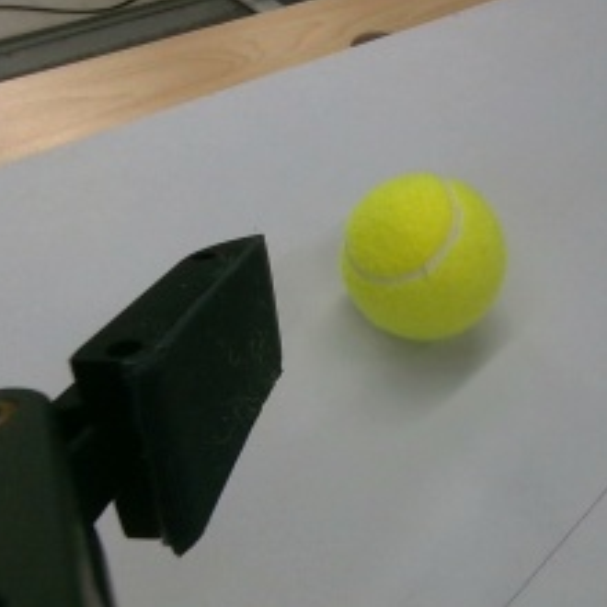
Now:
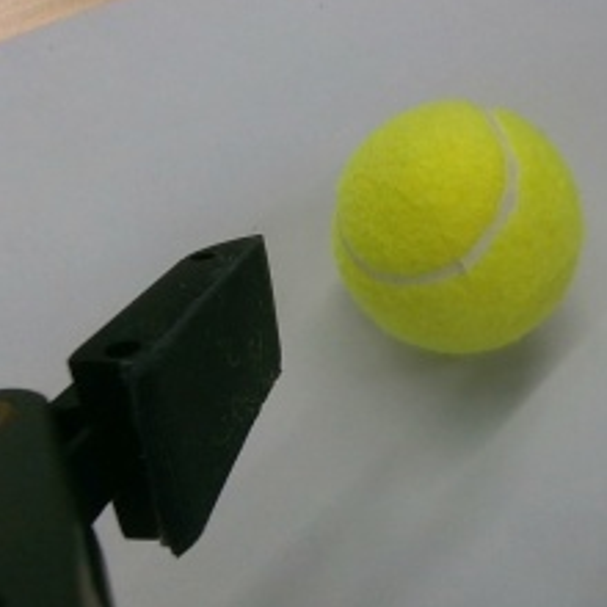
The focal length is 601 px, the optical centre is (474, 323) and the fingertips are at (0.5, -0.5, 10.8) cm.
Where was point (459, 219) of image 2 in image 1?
[425, 240]
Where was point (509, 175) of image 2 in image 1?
[455, 216]
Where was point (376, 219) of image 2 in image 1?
[372, 242]
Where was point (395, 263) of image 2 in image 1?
[384, 268]
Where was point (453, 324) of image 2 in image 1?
[421, 310]
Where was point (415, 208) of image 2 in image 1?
[397, 233]
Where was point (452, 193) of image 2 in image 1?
[421, 224]
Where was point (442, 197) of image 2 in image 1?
[415, 226]
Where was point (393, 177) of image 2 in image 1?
[383, 216]
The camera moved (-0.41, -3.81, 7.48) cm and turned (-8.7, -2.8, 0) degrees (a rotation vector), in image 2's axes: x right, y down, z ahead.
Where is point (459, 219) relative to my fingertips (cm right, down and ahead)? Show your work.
Same point in image 1: (425, 240)
Lens distortion: small
With the camera's turn undone = (425, 240) rotated by (8.7, 2.8, 0) degrees = (453, 145)
Disparity in y = 145 - 219 = -74 px
Pixels from centre = 145 - 323 = -178 px
Depth = (focal length * move down - pixels from centre * move ahead) / disparity = (601 * (-3.81) - (-178) * 7.48) / (-74) = (-2289.81 - (-1331.44)) / (-74) = -958.37 / (-74) = 13.0 cm
Right of the camera = (x - centre x) * depth / focal length = (459 - 474) * 13.0 / 601 = -0.3 cm
Down from the camera = (y - centre y) * depth / focal length = (219 - 323) * 13.0 / 601 = -2.2 cm
Offset = (right, down, depth) - fingertips = (-0.3, -2.2, 13.0) - (0.5, -0.5, 10.8) = (-0.8, -1.7, 2.2) cm
Between the fingers? no
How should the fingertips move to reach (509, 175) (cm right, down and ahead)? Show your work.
Same point in image 1: (455, 216)
Lens distortion: small
With the camera's turn undone = (455, 216) rotated by (8.7, 2.8, 0) degrees = (484, 119)
Disparity in y = 119 - 175 = -56 px
Pixels from centre = 119 - 323 = -204 px
Depth = (focal length * move down - pixels from centre * move ahead) / disparity = (601 * (-3.81) - (-204) * 7.48) / (-56) = (-2289.81 - (-1525.92)) / (-56) = -763.89 / (-56) = 13.6 cm
Right of the camera = (x - centre x) * depth / focal length = (509 - 474) * 13.6 / 601 = 0.8 cm
Down from the camera = (y - centre y) * depth / focal length = (175 - 323) * 13.6 / 601 = -3.3 cm
Offset = (right, down, depth) - fingertips = (0.8, -3.3, 13.6) - (0.5, -0.5, 10.8) = (0.3, -2.8, 2.8) cm
Between the fingers? no
